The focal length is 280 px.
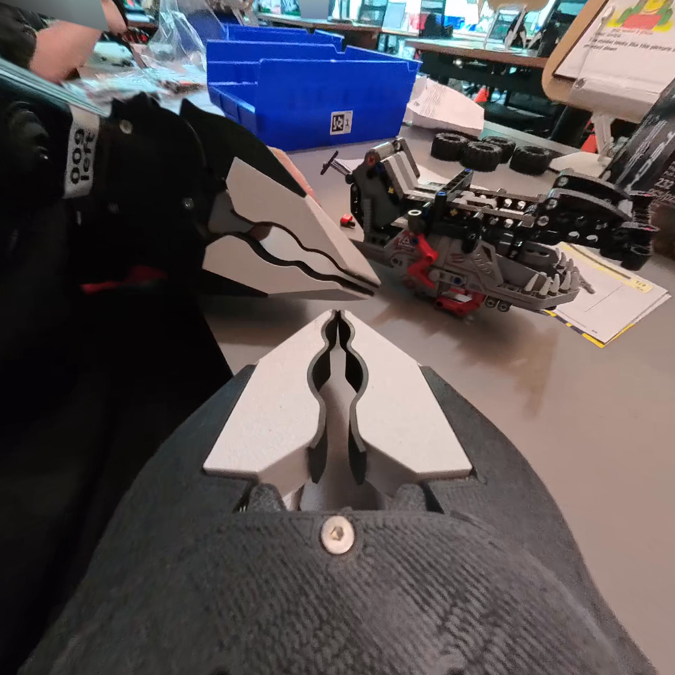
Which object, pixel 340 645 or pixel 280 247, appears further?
pixel 280 247

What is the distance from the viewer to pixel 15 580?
11.6 centimetres

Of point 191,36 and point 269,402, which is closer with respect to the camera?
point 269,402

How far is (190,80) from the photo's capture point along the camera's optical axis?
2.203 ft

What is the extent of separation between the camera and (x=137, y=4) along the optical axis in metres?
2.434

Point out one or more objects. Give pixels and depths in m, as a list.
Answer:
- grey table (511, 402): 0.172 m
- part-built lego model (493, 237): 0.186 m
- instruction booklet (613, 303): 0.241 m

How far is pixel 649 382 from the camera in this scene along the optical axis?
187mm

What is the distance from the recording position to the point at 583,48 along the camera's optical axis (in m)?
0.380

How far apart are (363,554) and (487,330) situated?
0.654ft

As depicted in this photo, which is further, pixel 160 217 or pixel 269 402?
pixel 160 217

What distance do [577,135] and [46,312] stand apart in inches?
43.77

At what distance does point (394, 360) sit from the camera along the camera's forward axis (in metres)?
0.097

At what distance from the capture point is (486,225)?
0.174 meters

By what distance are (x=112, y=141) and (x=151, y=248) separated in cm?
5.1

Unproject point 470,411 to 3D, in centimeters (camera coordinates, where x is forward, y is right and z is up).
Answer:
(7.8, 3.7, -2.0)

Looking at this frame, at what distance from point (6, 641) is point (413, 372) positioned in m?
0.189

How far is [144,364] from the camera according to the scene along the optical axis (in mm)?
177

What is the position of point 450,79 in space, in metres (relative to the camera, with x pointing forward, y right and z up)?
(2.162, 0.866, 1.969)
